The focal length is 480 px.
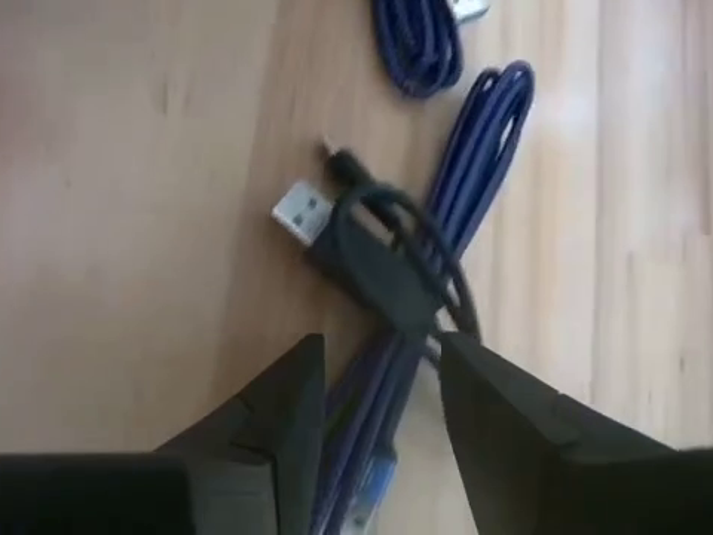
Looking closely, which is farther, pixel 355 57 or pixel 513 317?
pixel 513 317

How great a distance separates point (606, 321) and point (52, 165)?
0.198 meters

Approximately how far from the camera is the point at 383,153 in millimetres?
148

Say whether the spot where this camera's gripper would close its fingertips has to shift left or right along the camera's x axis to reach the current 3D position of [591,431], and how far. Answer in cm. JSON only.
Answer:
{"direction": "right", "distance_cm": 2.4}

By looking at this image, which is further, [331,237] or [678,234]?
[678,234]

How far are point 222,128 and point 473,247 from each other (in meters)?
0.089

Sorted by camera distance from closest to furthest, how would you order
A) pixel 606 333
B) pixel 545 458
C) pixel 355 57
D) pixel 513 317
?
1. pixel 545 458
2. pixel 355 57
3. pixel 513 317
4. pixel 606 333

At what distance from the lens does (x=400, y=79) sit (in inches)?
5.75

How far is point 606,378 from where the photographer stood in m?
0.194

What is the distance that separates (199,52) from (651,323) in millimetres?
208

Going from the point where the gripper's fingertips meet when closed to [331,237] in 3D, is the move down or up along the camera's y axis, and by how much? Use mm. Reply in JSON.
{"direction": "up", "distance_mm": 27}

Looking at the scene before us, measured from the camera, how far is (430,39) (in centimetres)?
14.6

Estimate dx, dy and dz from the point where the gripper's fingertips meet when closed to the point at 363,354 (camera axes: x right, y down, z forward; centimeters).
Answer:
(-0.6, 0.5, 2.2)

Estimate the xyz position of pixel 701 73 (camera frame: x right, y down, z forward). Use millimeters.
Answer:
(181, -102, 256)

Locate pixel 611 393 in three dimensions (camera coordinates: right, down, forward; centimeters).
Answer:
(10.2, 5.0, 19.4)

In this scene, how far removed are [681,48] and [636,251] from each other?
0.119 meters

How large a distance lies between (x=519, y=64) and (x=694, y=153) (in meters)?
0.145

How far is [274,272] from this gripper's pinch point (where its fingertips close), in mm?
38

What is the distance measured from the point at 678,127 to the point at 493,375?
0.736ft

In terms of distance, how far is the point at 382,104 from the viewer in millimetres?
149

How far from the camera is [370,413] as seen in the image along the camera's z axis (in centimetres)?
12.4

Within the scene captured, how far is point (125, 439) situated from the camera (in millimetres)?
105

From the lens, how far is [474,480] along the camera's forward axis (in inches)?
3.42

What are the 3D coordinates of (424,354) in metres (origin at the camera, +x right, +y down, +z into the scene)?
(0.018, 0.024, 0.133)

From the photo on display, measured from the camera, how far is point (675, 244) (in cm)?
22.8

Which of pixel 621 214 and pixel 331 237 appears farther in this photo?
pixel 621 214

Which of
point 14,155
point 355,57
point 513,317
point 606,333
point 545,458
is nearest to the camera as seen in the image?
point 545,458
